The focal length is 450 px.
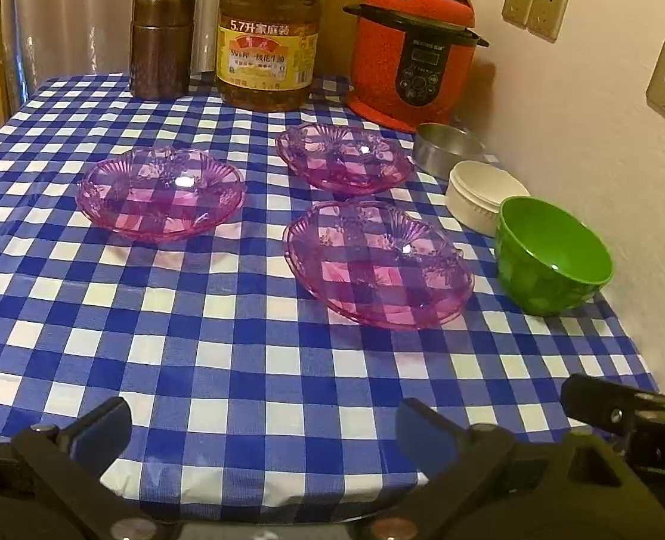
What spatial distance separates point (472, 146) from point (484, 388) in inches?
17.76

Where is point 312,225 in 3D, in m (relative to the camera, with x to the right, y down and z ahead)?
(-0.022, -0.049, 0.487)

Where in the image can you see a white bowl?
(485,194)

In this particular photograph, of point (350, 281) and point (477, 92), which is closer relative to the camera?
point (350, 281)

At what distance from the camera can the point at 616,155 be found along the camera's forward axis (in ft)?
1.635

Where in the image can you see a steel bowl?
[448, 148]

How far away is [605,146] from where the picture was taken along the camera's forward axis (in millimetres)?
518

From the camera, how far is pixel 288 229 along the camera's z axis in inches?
18.35

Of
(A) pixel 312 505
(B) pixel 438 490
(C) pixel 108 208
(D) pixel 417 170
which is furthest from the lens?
(D) pixel 417 170

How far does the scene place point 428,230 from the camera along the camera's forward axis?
467 mm

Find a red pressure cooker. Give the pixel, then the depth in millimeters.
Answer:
(414,49), 648 millimeters

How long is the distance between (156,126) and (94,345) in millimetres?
428

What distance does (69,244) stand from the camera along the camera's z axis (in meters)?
0.397

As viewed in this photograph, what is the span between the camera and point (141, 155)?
1.768 feet

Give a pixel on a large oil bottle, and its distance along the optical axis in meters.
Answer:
(271, 25), 0.616 meters

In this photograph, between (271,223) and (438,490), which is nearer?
(438,490)

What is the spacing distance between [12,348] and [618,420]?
0.402 metres

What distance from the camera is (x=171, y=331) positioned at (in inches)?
13.64

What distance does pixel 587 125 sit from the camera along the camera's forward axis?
548 millimetres

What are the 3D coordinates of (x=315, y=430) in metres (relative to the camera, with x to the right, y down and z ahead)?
(-0.010, 0.116, 0.307)

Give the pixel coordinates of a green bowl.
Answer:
[552,255]

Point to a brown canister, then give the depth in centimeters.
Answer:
(161, 43), 64.8 centimeters

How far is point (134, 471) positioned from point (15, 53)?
1.839m
